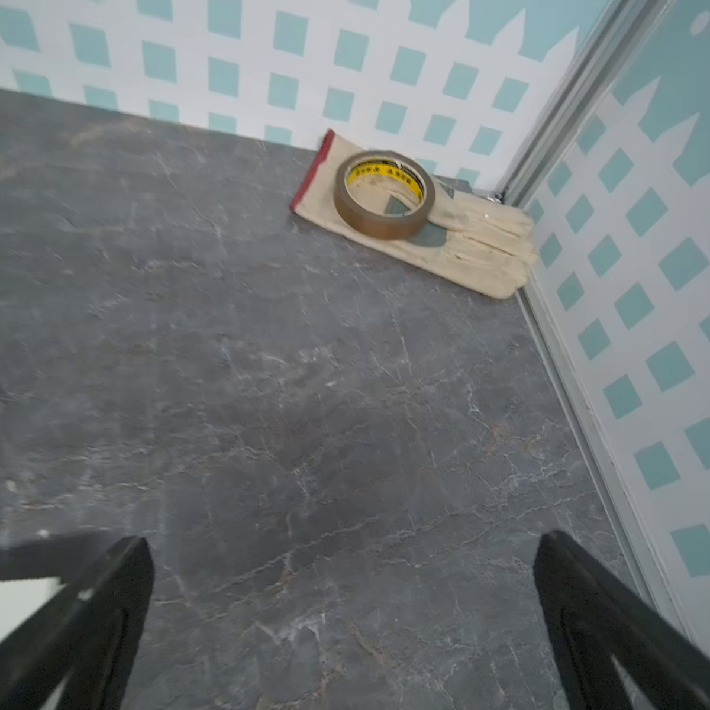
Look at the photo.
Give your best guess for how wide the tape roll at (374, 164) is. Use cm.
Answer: Roughly 9.5 cm.
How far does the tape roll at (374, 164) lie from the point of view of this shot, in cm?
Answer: Roughly 41.1 cm.
